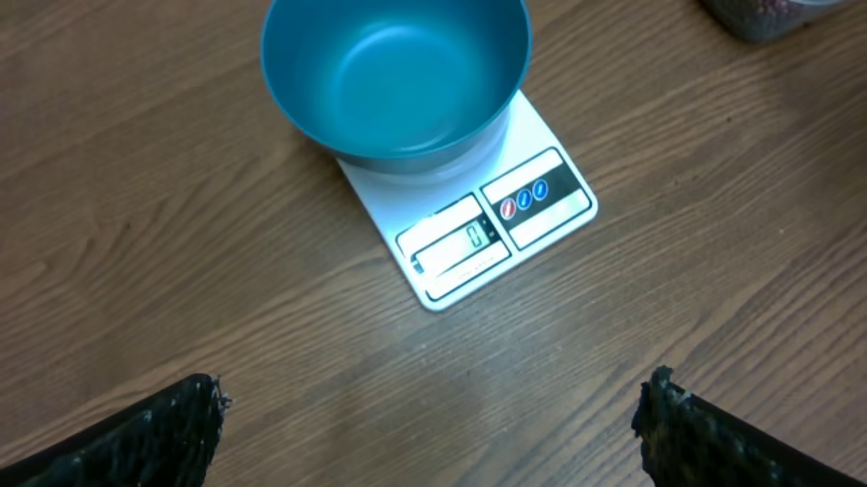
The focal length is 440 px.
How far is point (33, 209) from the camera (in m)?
0.36
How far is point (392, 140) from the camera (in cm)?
32.3
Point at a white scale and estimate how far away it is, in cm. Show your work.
Location: (468, 217)
Edge pixels: (385, 240), (556, 137)
Size in the image = sqrt((556 - 385)^2 + (240 - 137)^2) = 200 px
Real size ≈ 15.1 cm
Depth = focal length * real size / size in the image = 440 * 15.1 / 200 = 33.2 cm
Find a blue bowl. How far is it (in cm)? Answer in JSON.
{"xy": [396, 73], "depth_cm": 33.3}
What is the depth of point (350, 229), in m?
0.34
